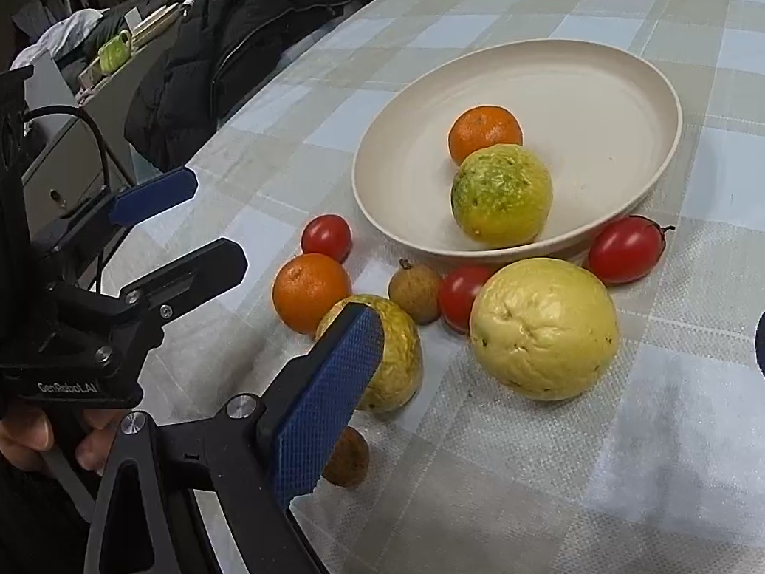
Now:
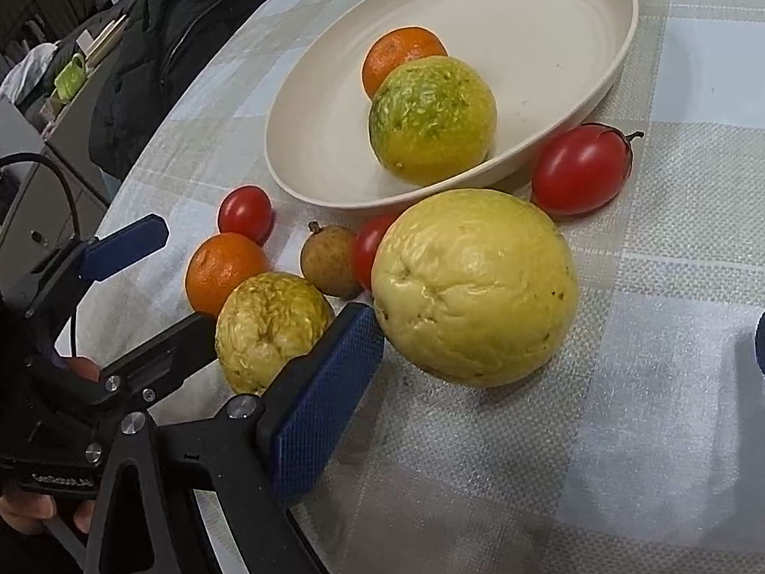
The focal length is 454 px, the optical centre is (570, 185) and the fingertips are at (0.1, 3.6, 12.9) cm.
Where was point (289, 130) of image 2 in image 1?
[372, 171]
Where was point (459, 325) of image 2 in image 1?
[543, 354]
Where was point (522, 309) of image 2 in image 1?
[586, 348]
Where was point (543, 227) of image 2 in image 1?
[603, 293]
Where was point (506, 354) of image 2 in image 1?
[570, 377]
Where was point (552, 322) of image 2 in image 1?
[602, 358]
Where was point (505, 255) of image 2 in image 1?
[579, 311]
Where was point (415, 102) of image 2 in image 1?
[487, 184]
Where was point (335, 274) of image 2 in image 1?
[422, 303]
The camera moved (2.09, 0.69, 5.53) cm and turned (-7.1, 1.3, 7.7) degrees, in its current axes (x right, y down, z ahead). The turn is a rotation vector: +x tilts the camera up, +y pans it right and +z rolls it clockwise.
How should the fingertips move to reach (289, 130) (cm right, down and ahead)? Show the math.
Match in image 1: (372, 171)
Lens distortion: too large to triangulate
Depth: about 22.3 cm
Right of the camera: about -16.1 cm
Down from the camera: about -3.2 cm
Offset = (right, down, depth) - fingertips = (-16.1, -3.2, 22.3) - (0.1, 3.6, 12.9) = (-16.2, -6.8, 9.4) cm
If I closed now, would that point be between the fingertips? no
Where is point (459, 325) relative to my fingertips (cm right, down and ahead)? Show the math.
Match in image 1: (543, 354)
Lens distortion: small
Corrected for the turn = (543, 354) rotated by (7.1, -1.3, -7.7) degrees = (552, 295)
Disparity in x = 552 - 459 = 93 px
Pixels from centre = 552 - 570 = -18 px
Depth = (focal length * move right - pixels from centre * move ahead) / disparity = (454 * 2.09 - (-18) * 5.53) / 93 = (948.86 - (-99.54)) / 93 = 1048.4 / 93 = 11.3 cm
Right of the camera: about -2.9 cm
Down from the camera: about 3.7 cm
Offset = (right, down, depth) - fingertips = (-2.9, 3.7, 11.3) - (0.1, 3.6, 12.9) = (-3.0, 0.1, -1.6) cm
If I closed now, would that point be between the fingertips? maybe
